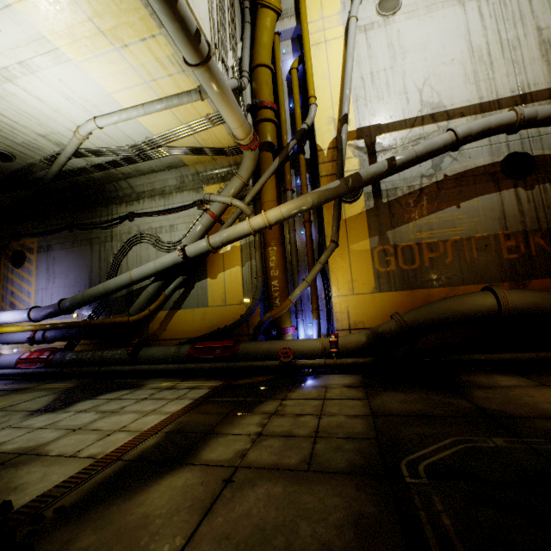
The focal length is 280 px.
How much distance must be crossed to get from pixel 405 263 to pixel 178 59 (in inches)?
307

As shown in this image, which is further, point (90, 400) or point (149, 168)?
point (149, 168)

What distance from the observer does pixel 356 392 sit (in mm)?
5172

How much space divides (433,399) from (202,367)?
5.67 metres

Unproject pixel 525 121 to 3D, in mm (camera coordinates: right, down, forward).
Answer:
(6316, -3881, 6957)

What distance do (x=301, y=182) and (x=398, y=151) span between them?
3.18 m

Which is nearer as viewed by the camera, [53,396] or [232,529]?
[232,529]

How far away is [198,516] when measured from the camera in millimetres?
2232

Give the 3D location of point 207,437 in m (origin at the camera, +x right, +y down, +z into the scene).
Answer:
(-0.90, 2.17, 3.68)

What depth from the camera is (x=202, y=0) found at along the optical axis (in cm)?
697

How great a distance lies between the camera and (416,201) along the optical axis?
8.45 m

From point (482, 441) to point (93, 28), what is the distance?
353 inches

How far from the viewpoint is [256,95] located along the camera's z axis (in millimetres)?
9961

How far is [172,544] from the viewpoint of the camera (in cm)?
197

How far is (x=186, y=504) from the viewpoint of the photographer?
2.38m

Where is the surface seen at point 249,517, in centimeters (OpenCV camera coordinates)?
(-21, 191, 217)

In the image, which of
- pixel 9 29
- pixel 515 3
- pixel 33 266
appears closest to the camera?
pixel 9 29

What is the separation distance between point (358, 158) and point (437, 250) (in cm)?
384

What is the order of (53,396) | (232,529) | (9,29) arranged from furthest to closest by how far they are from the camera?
(53,396) → (9,29) → (232,529)

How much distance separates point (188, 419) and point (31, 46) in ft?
25.4

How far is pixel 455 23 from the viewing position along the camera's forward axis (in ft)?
28.8

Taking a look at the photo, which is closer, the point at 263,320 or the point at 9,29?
the point at 9,29

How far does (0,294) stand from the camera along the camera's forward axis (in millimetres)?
12219
